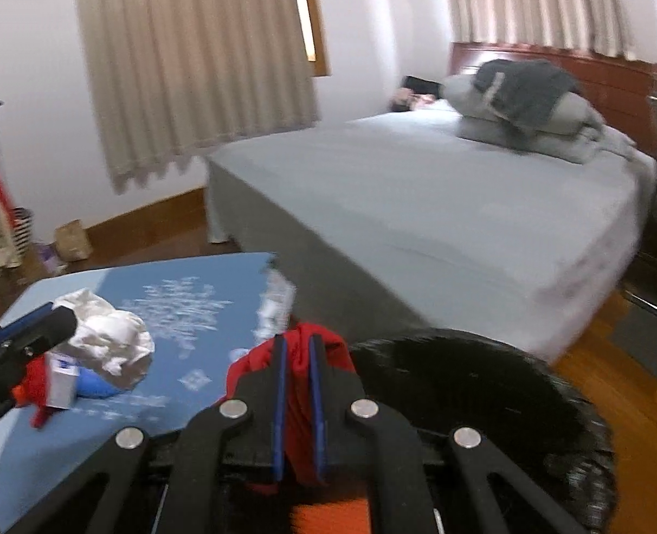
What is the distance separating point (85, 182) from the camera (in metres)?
1.715

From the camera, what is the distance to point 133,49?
146.1 cm

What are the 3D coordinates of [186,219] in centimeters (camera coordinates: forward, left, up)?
(215.9, 98.9, 33.6)

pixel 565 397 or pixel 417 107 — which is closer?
pixel 565 397

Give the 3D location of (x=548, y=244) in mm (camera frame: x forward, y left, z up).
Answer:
(550, -435, 43)

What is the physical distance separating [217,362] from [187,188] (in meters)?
2.085

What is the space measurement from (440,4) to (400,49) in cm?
61.2

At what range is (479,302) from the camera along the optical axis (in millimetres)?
463

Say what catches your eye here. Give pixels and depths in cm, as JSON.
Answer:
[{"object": "black-lined trash bin", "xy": [486, 370], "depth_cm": 29.6}, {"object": "red wrapper", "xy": [296, 419], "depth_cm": 10.8}]

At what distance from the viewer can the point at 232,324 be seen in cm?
40.2

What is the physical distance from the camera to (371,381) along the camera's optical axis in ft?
1.061

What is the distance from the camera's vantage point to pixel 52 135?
4.762ft

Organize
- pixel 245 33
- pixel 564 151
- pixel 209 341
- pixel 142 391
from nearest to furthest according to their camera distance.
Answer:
pixel 142 391 → pixel 209 341 → pixel 564 151 → pixel 245 33

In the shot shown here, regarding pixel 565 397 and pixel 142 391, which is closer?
pixel 565 397

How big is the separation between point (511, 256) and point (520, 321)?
124 mm

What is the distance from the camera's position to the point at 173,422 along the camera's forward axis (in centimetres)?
27.6

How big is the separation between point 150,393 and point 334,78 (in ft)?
8.618

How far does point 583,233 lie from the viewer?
1.943ft
